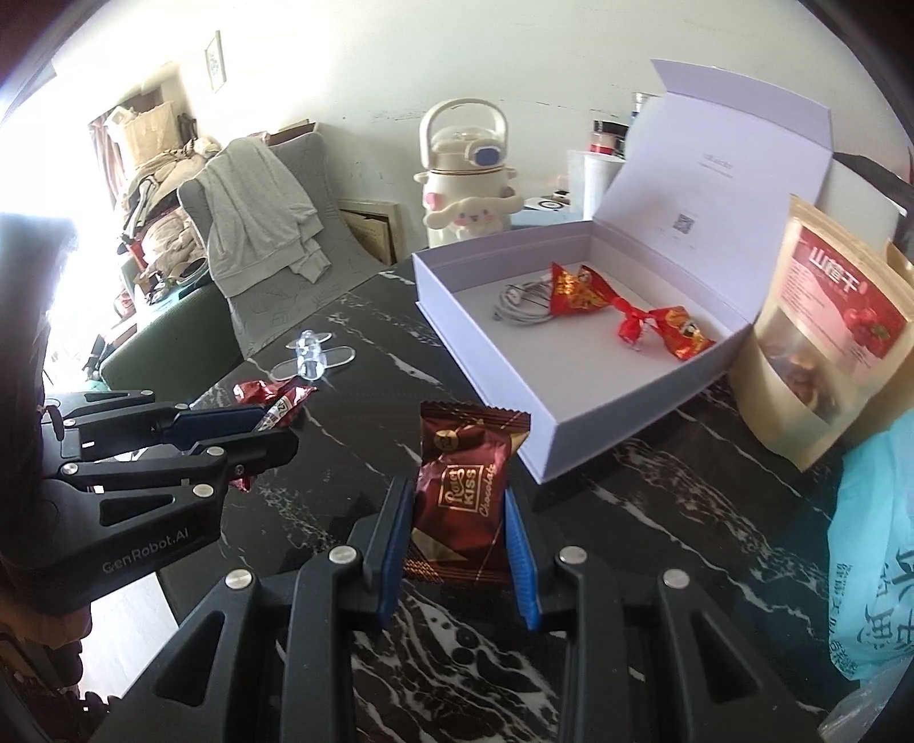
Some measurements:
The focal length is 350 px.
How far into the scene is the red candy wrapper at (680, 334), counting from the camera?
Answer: ~10.0in
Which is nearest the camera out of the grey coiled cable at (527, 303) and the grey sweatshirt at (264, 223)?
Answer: The grey coiled cable
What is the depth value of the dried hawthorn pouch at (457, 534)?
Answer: ~4.4in
